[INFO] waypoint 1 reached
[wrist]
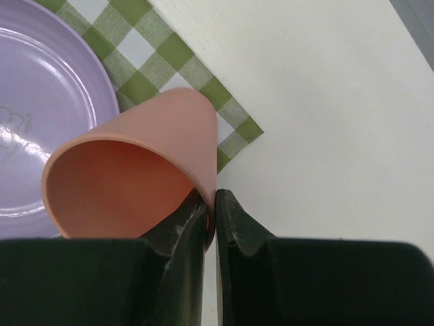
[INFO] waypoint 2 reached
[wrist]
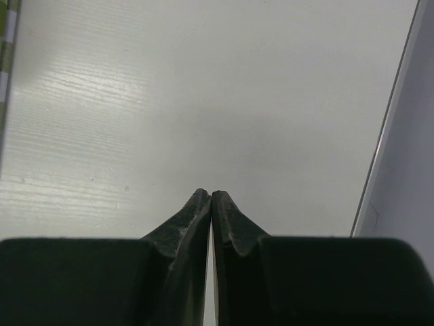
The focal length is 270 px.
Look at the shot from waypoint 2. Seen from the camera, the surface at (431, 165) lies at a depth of 11 in.
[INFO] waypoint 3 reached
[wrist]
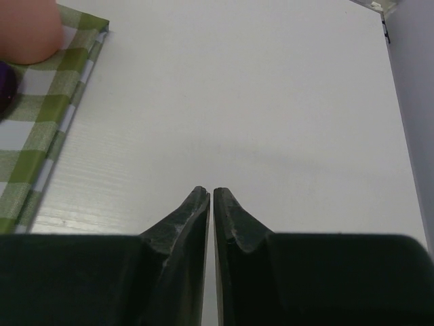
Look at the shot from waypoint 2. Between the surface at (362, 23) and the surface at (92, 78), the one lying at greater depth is the surface at (362, 23).
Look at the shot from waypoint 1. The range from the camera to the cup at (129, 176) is 7 in.
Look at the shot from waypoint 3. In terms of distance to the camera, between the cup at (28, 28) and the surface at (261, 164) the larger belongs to the surface at (261, 164).
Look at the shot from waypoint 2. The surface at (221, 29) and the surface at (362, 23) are 6 in apart.
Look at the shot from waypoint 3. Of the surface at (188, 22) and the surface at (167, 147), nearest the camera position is the surface at (167, 147).
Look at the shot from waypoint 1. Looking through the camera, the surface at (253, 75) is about 10 in away.
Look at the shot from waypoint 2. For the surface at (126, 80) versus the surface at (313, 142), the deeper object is the surface at (313, 142).
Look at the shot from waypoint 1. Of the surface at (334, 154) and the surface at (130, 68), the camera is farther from the surface at (334, 154).
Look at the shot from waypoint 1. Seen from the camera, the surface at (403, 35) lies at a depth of 11 in.
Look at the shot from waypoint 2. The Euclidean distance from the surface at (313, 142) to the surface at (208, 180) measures 5 in.
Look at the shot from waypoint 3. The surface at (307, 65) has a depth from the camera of 13 in.
